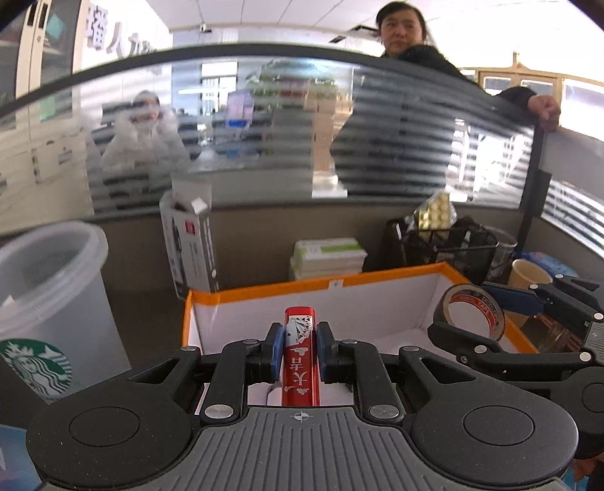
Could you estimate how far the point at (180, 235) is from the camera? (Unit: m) Depth: 0.32 metres.
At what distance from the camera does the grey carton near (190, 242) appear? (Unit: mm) 320 millimetres from the camera.
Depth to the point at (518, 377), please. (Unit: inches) About 4 inches from the camera.
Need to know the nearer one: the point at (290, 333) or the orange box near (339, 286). The point at (290, 333), I think.
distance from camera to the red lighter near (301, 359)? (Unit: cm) Maybe 12 centimetres.
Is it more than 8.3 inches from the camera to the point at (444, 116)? Yes
